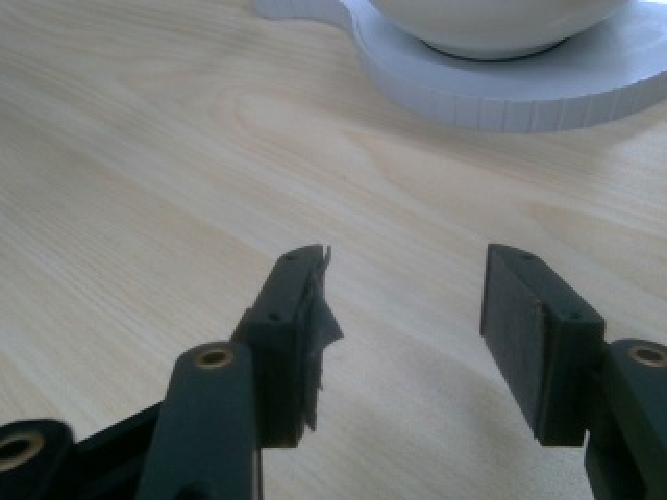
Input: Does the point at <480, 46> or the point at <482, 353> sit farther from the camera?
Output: point at <480, 46>
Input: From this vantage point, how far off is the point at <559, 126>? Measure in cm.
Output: 17.2
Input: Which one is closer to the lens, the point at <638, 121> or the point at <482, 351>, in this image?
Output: point at <482, 351>
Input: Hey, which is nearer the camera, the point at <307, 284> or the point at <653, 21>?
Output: point at <307, 284>
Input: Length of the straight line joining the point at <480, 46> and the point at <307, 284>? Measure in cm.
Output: 13.5
